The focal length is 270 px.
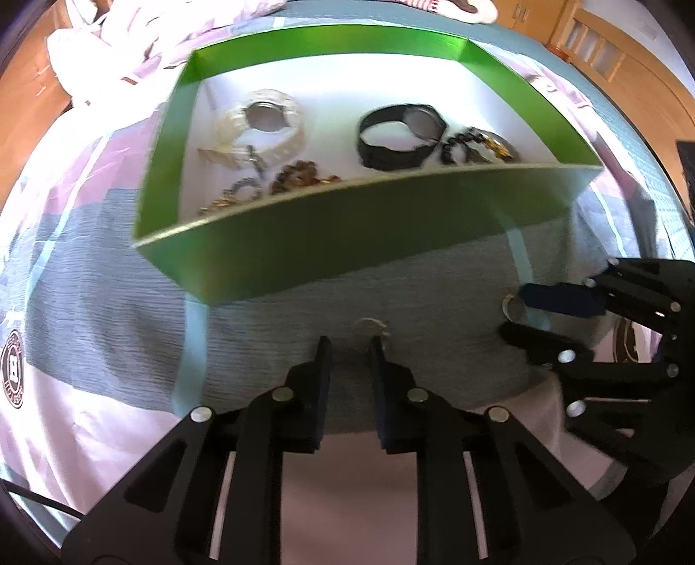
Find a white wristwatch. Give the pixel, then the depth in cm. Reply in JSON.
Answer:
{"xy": [264, 124], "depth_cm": 16.7}

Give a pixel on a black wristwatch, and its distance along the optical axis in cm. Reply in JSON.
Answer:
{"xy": [399, 135], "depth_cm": 19.1}

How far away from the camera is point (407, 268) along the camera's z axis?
0.147 m

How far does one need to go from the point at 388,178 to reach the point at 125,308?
0.160m

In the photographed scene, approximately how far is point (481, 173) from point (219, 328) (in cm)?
14.1

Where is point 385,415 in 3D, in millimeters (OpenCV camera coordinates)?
(12, 42, 73)

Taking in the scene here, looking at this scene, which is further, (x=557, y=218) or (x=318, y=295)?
(x=557, y=218)

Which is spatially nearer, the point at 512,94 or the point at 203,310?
the point at 203,310

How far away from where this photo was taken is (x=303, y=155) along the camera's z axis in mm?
174

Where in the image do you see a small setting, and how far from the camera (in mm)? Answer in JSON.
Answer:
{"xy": [369, 325], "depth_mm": 133}

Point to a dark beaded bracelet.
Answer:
(460, 146)

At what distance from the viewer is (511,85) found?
0.162m

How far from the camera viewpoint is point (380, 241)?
11.9 centimetres

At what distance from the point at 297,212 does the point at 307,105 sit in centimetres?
17.9

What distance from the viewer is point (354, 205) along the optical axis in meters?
0.086

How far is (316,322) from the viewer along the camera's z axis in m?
0.132

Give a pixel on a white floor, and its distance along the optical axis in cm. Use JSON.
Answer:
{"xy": [332, 141], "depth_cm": 18.2}

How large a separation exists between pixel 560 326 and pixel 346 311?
0.148m

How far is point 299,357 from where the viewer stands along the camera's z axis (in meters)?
0.125

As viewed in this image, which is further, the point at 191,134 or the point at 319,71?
the point at 319,71

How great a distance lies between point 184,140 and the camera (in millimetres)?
125

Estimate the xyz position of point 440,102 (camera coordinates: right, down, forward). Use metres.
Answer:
(0.094, -0.177, 0.218)
